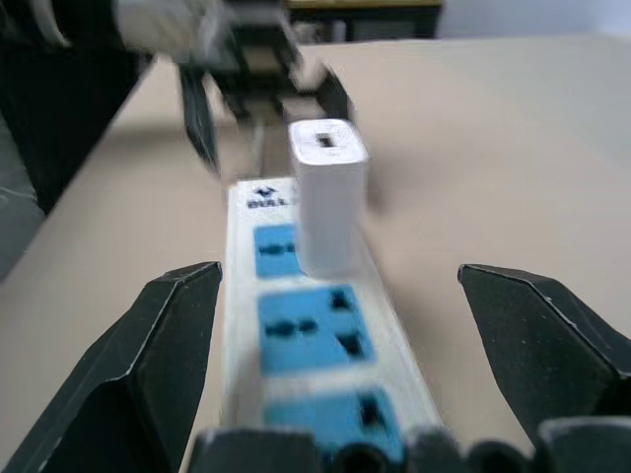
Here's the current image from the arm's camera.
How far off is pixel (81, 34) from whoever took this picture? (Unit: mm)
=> 278 millimeters
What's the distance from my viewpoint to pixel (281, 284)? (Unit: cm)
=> 14.1 centimeters
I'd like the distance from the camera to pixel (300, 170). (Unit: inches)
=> 5.1 inches
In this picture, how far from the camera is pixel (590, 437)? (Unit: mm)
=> 47 millimeters
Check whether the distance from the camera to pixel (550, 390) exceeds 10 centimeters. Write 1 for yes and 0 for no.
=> 0
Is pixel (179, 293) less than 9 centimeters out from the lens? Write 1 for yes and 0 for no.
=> 1
